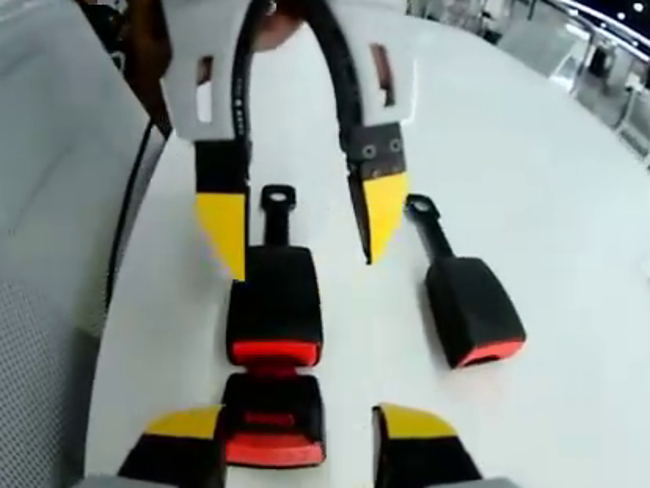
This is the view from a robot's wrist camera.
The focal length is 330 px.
Operator: Does pixel x=361, y=367 or pixel x=424, y=72 sit farther from the camera? Format: JSON
Robot: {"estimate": "pixel x=424, y=72"}
Operator: Distance, pixel x=292, y=484 to pixel x=361, y=367 (inches)? Format: JSON
Robot: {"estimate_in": 3.0}
Operator: Tell me how far it is between pixel x=424, y=72 and pixel x=434, y=433. Use inches. Format: JSON
Robot: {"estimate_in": 26.2}
Operator: How much distance lies between pixel x=300, y=319 and pixel x=435, y=433, point to point (inches)? Format: JSON
Robot: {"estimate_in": 3.6}
Operator: Of pixel x=434, y=433 and pixel x=300, y=319, which one is farther from the camera? Format: JSON
Robot: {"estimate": "pixel x=300, y=319"}
Operator: Need to know how much deeper pixel x=27, y=190 is than pixel x=435, y=433. Use inches. Format: JSON
Robot: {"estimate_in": 2.5}
Operator: Tell me the distance from the viewpoint to pixel x=292, y=484. Use inches. Format: JSON
Robot: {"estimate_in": 5.1}
